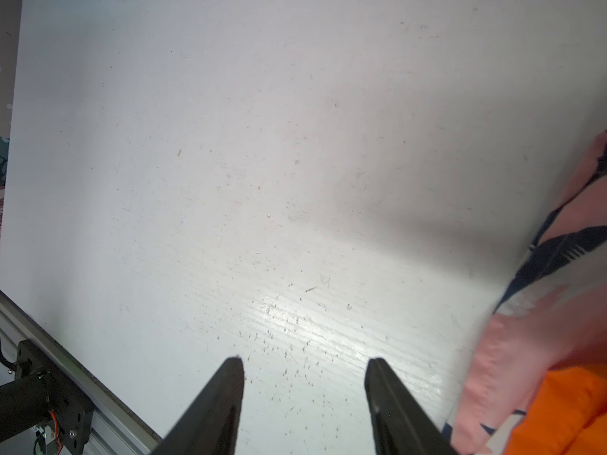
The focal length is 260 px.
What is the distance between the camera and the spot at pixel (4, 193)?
44.9 cm
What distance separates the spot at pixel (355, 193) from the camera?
18.8 cm
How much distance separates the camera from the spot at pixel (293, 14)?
20.7 cm
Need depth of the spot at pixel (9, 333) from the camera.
43.6 cm
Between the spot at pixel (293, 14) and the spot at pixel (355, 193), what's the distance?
14.7 cm
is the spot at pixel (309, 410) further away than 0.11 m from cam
yes
